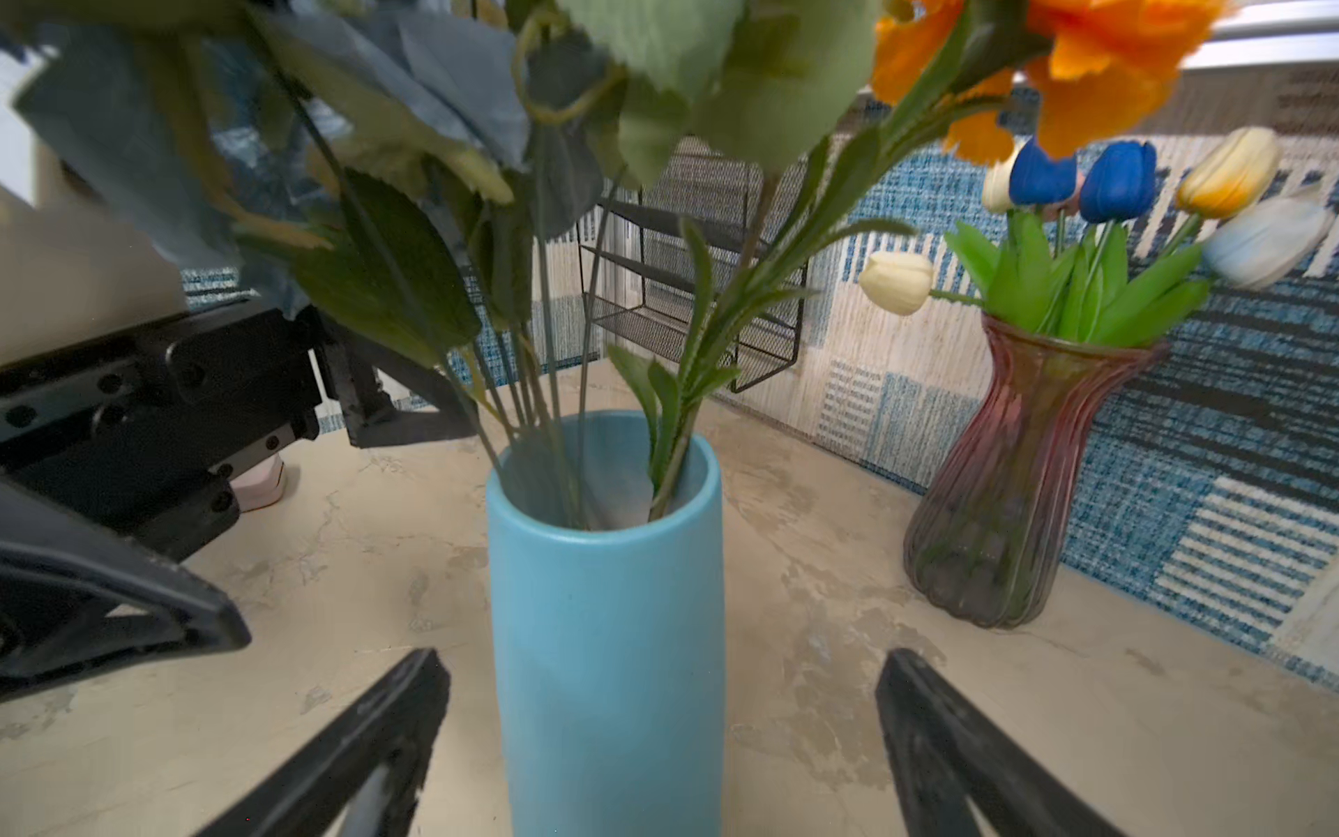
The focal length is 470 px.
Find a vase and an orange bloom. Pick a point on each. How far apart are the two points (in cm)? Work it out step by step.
Vase: at (983, 542), depth: about 34.9 cm
Orange bloom: at (1104, 79), depth: about 10.5 cm
Gap across the image: about 21.2 cm
Depth gap = 34.9 - 10.5 = 24.4 cm
Total distance = sqrt(gap across the image^2 + depth gap^2) = sqrt(21.2^2 + 24.4^2) = 32.3 cm
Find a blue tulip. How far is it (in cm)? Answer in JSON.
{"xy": [1118, 193], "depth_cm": 28.9}
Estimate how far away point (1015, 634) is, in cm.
36.3
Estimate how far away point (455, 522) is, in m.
0.453
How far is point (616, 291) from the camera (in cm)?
86.5
